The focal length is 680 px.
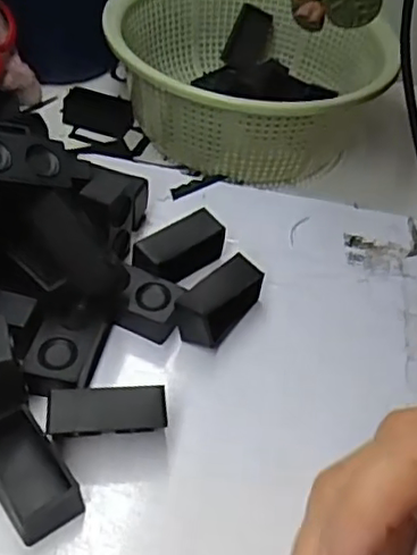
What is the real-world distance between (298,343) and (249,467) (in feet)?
0.216

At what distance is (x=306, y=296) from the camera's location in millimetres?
320

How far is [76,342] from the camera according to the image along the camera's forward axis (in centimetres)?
27.2

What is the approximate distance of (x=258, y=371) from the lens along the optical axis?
29.0 cm

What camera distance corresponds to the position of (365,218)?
1.176 ft

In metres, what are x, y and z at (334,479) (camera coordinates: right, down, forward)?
(0.032, 0.051, 0.170)

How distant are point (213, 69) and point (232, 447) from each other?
32.7cm

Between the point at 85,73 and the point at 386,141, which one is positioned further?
the point at 85,73

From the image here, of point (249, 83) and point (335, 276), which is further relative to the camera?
point (249, 83)

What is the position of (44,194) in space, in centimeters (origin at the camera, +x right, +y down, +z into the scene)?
(-6.4, -3.3, 27.2)

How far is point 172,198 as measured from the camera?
360 millimetres

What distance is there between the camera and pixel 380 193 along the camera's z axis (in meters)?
0.459

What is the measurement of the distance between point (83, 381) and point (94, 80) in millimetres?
308

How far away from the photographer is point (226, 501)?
0.815ft

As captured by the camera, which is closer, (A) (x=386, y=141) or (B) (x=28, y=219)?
(B) (x=28, y=219)

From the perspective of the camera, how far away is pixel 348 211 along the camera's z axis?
361mm

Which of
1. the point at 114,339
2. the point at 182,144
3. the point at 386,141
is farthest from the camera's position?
the point at 386,141

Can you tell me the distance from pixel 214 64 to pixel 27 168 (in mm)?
274

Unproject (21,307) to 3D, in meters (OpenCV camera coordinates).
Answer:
(-0.075, 0.012, 0.278)

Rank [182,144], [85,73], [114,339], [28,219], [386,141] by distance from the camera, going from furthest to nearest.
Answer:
[85,73]
[386,141]
[182,144]
[114,339]
[28,219]

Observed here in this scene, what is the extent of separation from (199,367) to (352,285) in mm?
90

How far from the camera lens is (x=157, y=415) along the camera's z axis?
0.806ft

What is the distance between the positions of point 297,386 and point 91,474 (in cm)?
9.3
